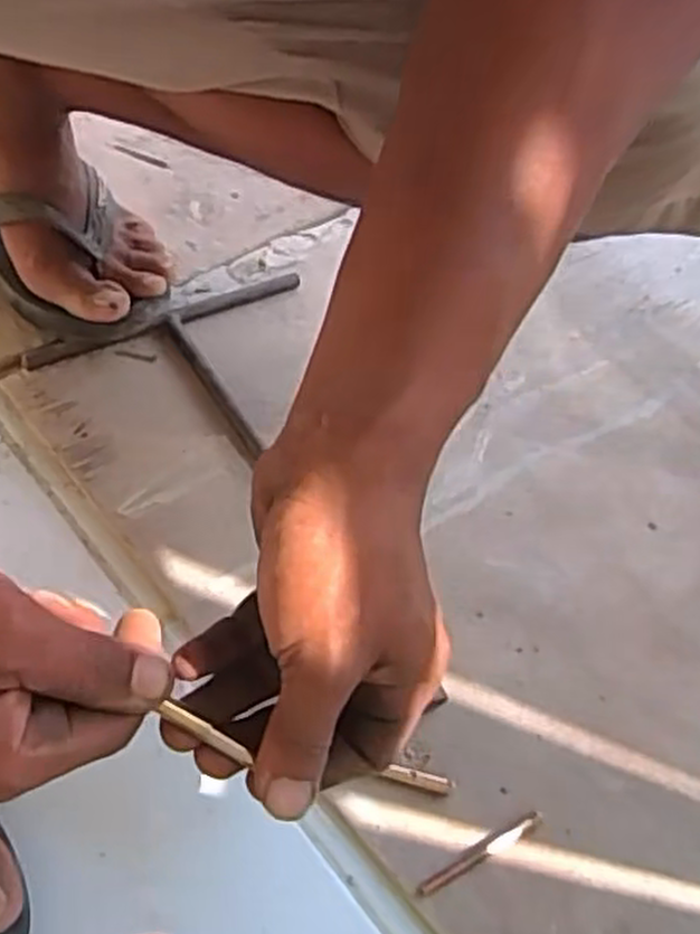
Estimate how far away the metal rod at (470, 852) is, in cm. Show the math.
Opposite edges: (415, 895), (537, 814)
Physical span ≈ 6.8 cm
Apparent span = sqrt((537 - 415)^2 + (895 - 814)^2) = 146 px
Focal length ≈ 870 px
Distance = focal length * physical span / apparent span = 870 * 6.8 / 146 = 40.5 cm
